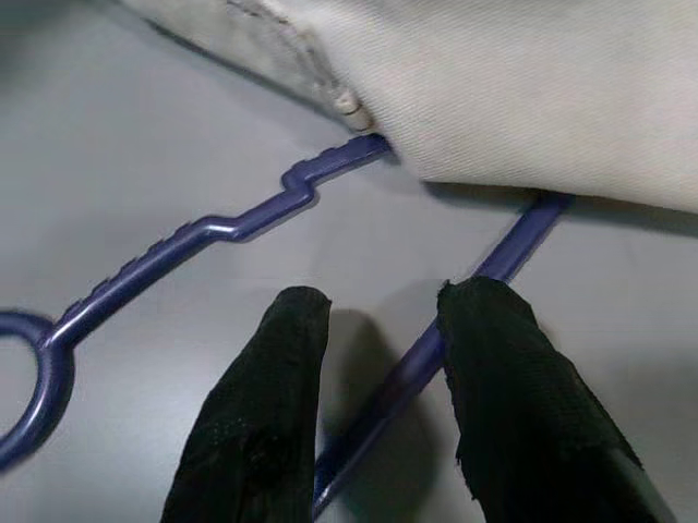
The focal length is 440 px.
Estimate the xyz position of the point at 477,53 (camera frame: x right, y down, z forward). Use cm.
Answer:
(2.6, -4.1, 8.9)

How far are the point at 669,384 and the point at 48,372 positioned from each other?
155mm

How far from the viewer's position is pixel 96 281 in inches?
4.85

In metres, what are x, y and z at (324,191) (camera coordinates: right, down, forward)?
(-0.007, -0.019, 0.132)

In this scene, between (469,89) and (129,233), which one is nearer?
(469,89)

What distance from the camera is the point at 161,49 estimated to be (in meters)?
0.152

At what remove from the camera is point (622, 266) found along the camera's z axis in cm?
11.6

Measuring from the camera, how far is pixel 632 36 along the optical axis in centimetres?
8.7

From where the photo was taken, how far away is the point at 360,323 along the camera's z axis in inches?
4.59

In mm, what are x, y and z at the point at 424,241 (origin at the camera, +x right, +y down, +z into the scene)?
(21, -4, 123)

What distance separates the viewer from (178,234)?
0.124m

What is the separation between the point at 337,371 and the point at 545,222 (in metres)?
0.069

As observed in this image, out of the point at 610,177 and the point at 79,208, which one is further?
the point at 79,208

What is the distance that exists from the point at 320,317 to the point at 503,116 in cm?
5.7

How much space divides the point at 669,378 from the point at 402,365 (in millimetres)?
64

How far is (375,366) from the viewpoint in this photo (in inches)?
4.46

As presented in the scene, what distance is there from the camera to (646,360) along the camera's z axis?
10.8cm

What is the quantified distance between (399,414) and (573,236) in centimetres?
6.9

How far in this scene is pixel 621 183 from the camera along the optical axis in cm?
9.7

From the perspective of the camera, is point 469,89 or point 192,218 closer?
point 469,89

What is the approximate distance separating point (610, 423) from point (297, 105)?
0.382 feet
